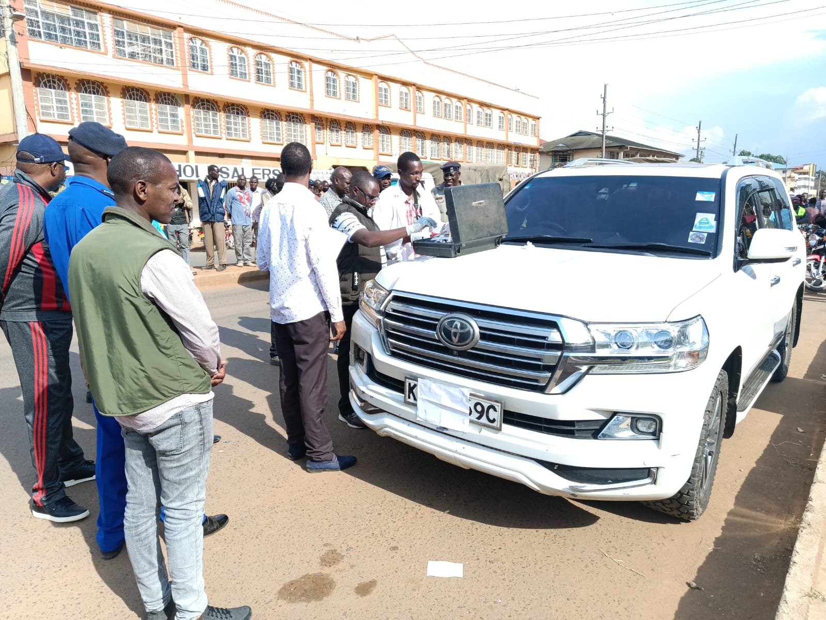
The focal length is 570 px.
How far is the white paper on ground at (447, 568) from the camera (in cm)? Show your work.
Opposite edges: (426, 569), (463, 569)
Physical span ≈ 17.6 cm
Apparent span = 463 - 426 = 37 px
Distance = focal length · physical span / apparent span = 570 · 17.6 / 37 = 271.1 cm
